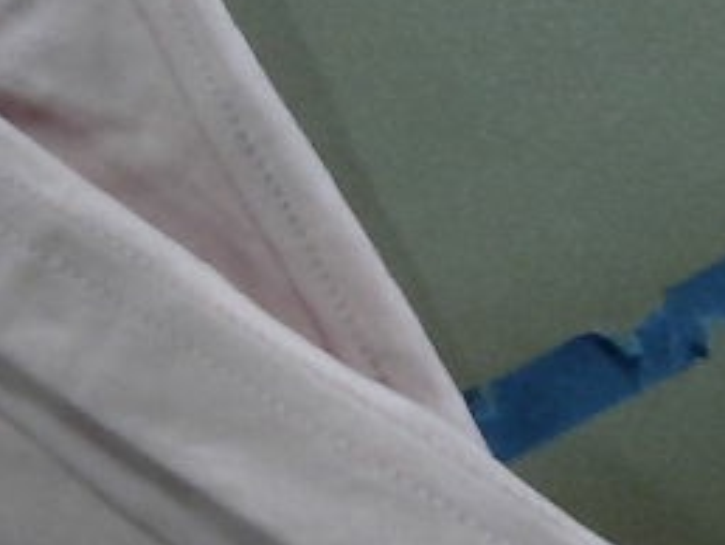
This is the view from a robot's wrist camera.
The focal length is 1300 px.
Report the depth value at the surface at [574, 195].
16.6 cm
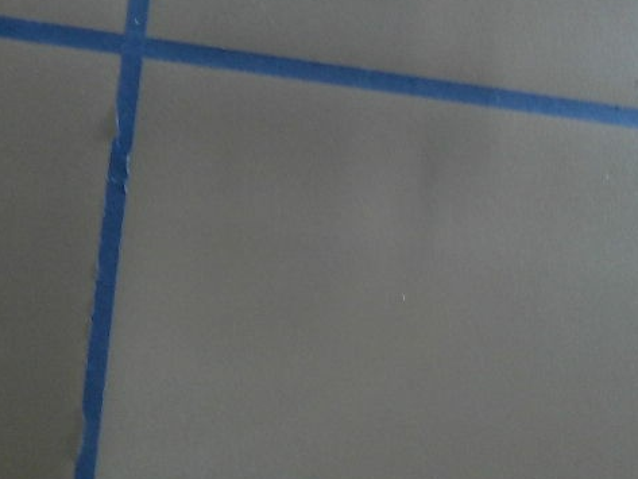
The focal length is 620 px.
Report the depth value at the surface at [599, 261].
33.2 cm
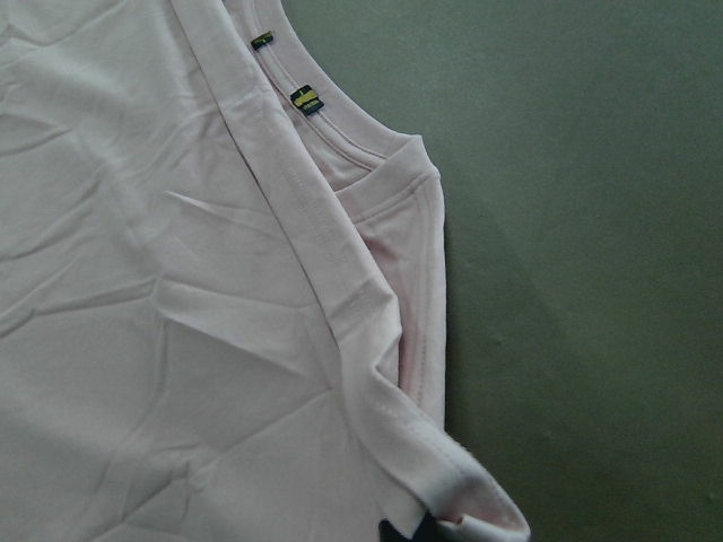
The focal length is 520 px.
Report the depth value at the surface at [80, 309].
25.8 cm
